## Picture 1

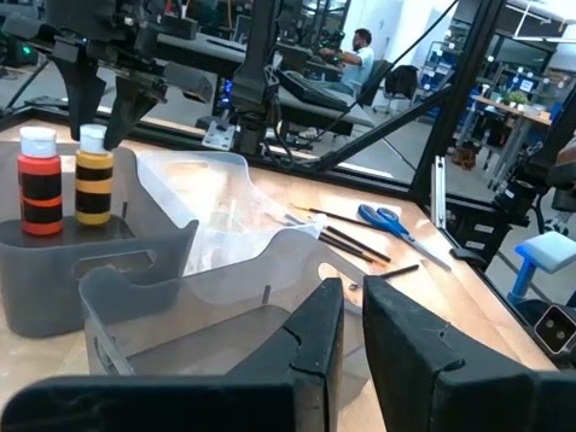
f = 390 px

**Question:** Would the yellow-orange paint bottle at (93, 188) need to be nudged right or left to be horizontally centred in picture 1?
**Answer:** right

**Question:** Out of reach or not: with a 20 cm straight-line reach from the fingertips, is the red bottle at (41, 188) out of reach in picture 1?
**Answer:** Yes

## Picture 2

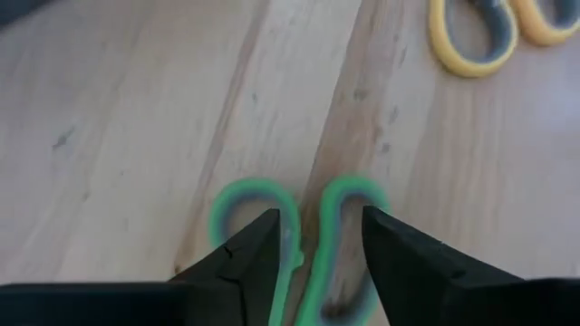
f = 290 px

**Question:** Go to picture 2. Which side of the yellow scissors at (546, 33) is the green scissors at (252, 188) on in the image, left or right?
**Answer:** left

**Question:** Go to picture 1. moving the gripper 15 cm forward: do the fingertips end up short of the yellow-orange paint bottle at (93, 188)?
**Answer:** Yes

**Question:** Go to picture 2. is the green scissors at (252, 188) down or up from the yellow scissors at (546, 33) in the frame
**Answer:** down

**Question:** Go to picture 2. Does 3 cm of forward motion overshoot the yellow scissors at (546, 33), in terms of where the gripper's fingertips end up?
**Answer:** No

